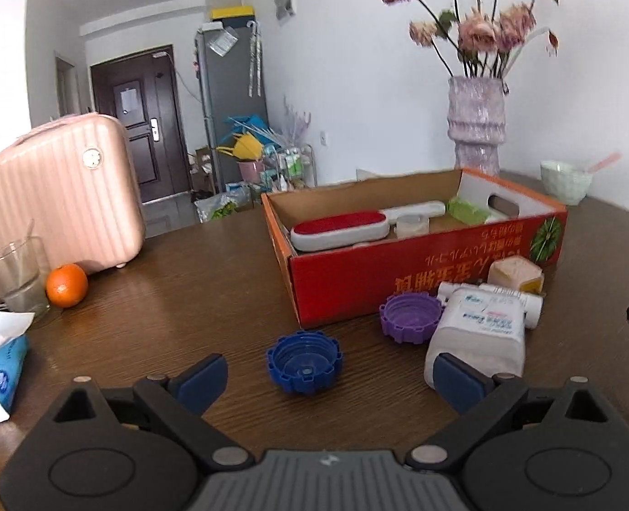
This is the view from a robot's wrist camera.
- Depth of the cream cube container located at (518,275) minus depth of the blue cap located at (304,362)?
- 4.0 cm
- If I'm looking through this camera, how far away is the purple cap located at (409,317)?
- 26.8 cm
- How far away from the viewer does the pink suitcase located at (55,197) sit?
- 38.3 cm
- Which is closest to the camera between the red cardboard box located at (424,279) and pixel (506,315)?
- pixel (506,315)
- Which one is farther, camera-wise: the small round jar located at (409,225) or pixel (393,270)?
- the small round jar located at (409,225)
